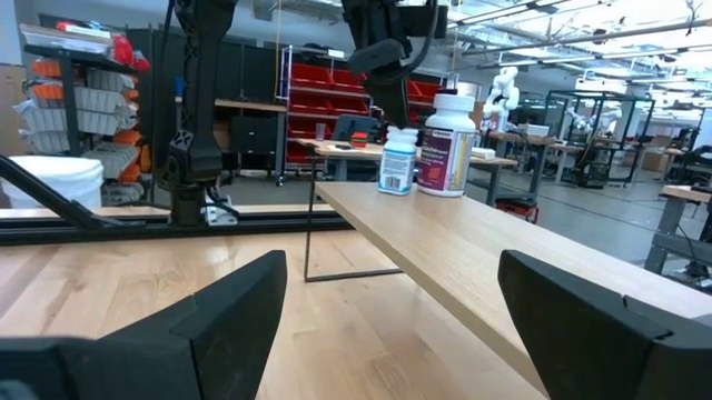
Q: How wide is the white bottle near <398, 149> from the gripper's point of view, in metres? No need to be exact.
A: Best guess: 0.04 m.
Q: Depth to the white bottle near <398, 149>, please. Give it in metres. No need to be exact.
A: The white bottle near <398, 149> sits about 0.43 m away.
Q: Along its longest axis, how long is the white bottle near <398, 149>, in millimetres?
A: close to 80 mm
